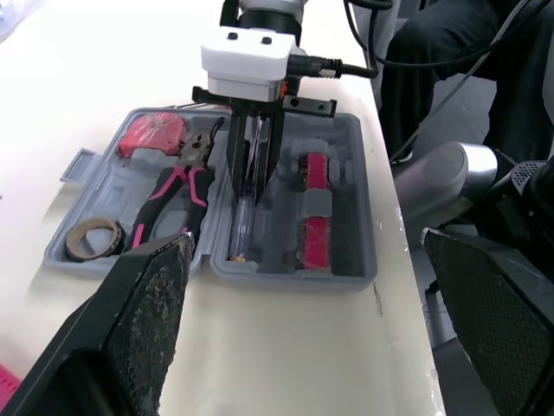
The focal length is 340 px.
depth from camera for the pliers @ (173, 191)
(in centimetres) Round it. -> 29
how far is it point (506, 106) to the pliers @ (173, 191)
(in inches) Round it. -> 34
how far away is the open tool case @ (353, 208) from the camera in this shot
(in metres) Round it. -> 0.28
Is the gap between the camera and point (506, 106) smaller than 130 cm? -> yes
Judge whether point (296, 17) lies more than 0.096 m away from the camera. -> yes
